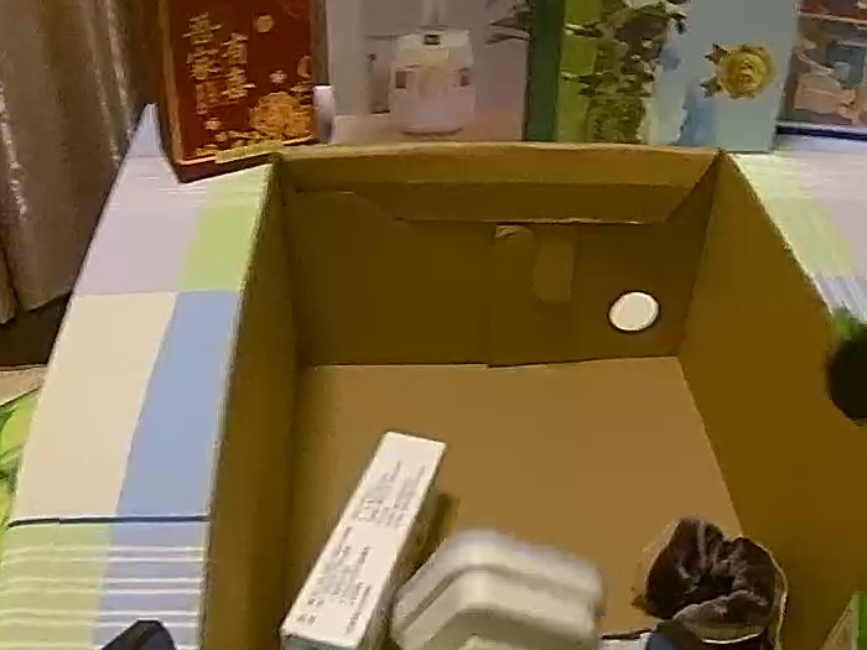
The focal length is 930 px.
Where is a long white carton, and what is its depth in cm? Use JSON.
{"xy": [362, 567], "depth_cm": 32.5}
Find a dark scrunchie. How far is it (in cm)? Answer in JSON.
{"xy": [714, 581], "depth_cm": 35.2}
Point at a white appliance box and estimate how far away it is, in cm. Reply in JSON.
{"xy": [422, 11], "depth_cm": 57.5}
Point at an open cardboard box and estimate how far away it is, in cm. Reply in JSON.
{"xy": [794, 320], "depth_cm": 34.9}
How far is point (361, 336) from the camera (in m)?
0.479
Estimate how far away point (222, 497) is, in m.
0.261
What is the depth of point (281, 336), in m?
0.419
